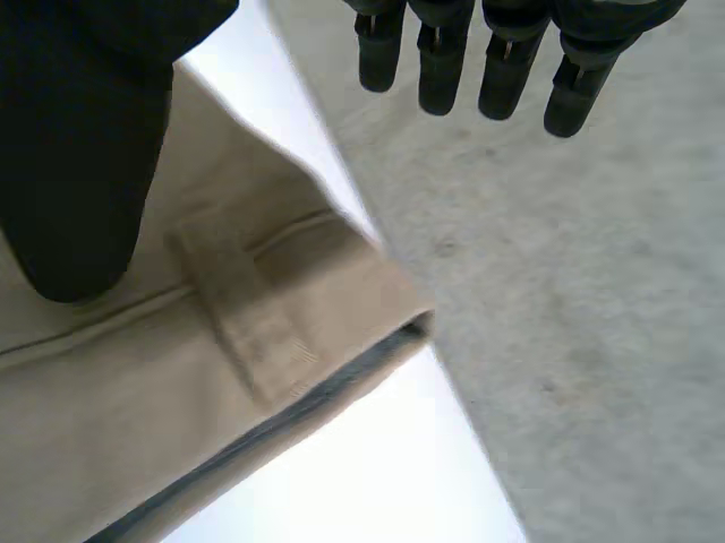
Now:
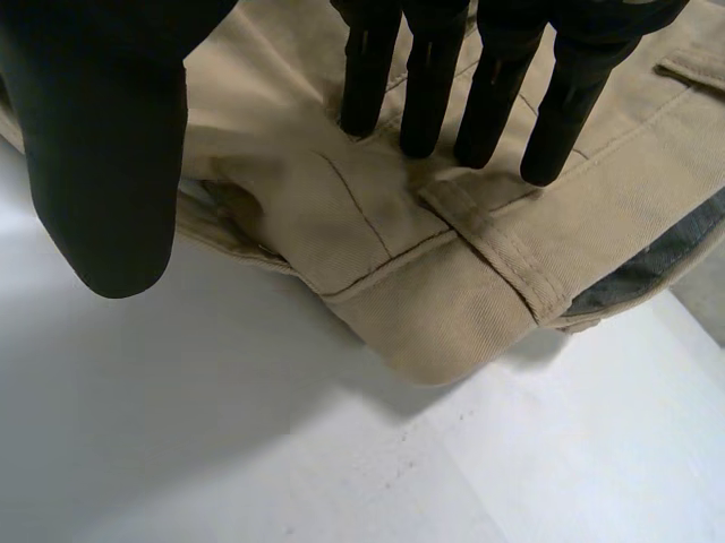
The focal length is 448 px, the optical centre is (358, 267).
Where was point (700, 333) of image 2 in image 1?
[449, 403]
